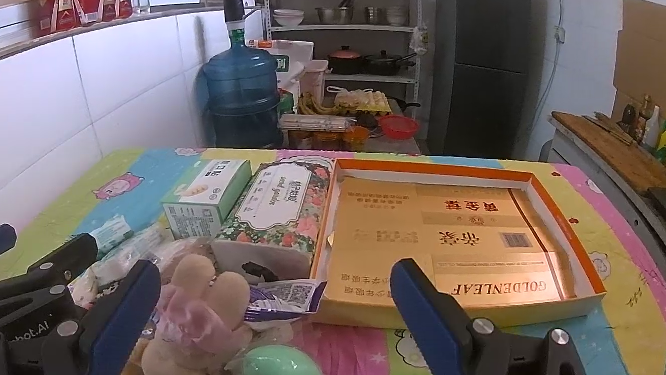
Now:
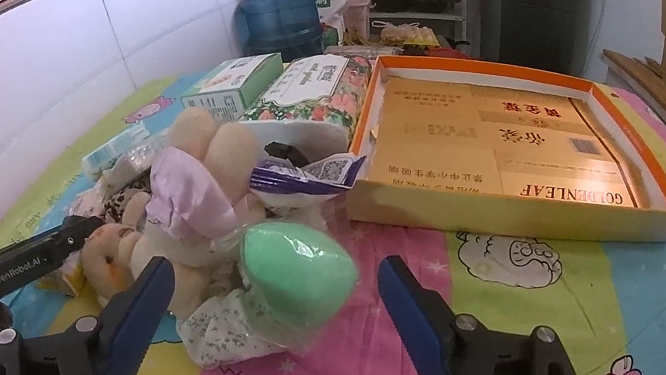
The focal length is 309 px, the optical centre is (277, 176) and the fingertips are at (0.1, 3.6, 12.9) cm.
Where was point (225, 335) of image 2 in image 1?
out of view
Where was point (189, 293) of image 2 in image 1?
out of view
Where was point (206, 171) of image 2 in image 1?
[212, 311]
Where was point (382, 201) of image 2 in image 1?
[337, 312]
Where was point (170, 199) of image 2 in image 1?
[181, 326]
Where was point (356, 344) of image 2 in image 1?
out of view
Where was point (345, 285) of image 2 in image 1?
out of view
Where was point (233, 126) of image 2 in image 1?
[229, 274]
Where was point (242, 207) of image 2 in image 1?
[238, 334]
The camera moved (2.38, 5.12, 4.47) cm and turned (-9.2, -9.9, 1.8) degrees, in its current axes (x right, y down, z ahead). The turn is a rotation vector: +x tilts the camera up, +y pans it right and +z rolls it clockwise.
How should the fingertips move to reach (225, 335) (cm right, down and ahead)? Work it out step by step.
Same point in image 1: out of view, so can't triangulate
Estimated depth ≈ 12.4 cm
Right of the camera ≈ -2.3 cm
Down from the camera ≈ 7.1 cm
From the fingertips = (right, down, depth) − fingertips = (-2.3, 7.1, 12.4) − (0.1, 3.6, 12.9) = (-2.4, 3.5, -0.5) cm
Would the fingertips close on that exact spot? no
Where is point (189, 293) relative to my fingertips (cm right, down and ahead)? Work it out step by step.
Same point in image 1: out of view, so can't triangulate
Estimated depth ≈ 14.1 cm
Right of the camera ≈ -4.4 cm
Down from the camera ≈ 5.8 cm
From the fingertips = (right, down, depth) − fingertips = (-4.4, 5.8, 14.1) − (0.1, 3.6, 12.9) = (-4.5, 2.2, 1.2) cm
Would the fingertips close on that exact spot? no
